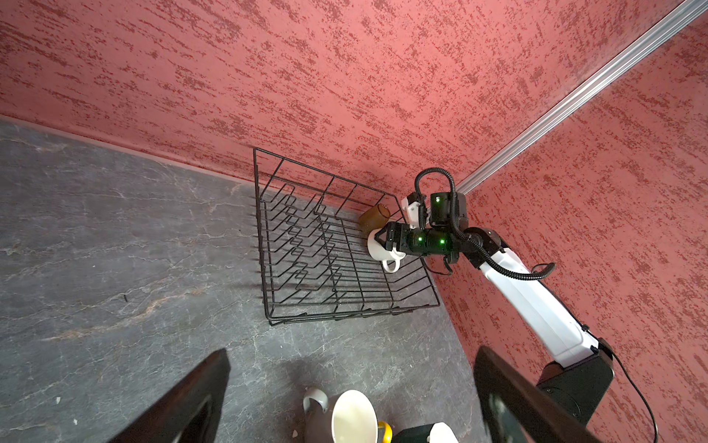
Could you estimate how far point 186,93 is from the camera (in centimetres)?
43.5

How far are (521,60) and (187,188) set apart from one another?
0.769 meters

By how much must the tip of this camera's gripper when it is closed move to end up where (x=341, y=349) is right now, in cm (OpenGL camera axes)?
(-2.0, -20.2, -42.7)

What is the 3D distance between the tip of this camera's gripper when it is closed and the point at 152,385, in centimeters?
37.5

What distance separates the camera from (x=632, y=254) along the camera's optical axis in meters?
0.594

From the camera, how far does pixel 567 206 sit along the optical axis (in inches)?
27.51

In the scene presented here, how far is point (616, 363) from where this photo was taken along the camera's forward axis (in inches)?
23.02

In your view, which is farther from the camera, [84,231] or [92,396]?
[84,231]

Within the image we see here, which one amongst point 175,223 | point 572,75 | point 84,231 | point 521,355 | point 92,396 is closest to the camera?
point 92,396

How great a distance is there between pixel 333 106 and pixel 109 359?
1.692ft

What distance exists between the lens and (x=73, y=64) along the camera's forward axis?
36.7 cm

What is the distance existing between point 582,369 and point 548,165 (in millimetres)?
592

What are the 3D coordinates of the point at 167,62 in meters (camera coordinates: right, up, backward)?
(-0.290, 0.232, -0.394)

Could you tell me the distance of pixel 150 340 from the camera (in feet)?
1.130

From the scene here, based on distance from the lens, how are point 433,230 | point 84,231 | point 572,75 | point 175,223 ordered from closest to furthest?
point 84,231 < point 175,223 < point 433,230 < point 572,75

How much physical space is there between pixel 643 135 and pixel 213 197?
1.022 metres

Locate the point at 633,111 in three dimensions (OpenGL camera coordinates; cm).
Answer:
(71.5, 25.7, -62.8)

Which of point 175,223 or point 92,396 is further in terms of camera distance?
point 175,223

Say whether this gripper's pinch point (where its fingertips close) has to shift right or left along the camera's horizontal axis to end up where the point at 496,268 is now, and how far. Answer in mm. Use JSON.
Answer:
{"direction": "right", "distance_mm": 257}

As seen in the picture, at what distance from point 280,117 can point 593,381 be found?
0.650m

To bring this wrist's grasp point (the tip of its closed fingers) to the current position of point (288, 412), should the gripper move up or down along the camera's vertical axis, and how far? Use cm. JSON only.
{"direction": "down", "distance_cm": 23.8}

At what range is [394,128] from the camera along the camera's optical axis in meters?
0.619

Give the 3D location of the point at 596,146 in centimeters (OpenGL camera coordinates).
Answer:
(66.3, 18.6, -67.1)

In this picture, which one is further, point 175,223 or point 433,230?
point 433,230

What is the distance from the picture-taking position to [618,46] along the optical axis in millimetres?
617

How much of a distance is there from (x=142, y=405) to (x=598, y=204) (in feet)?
3.294

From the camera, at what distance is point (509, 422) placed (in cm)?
8.0
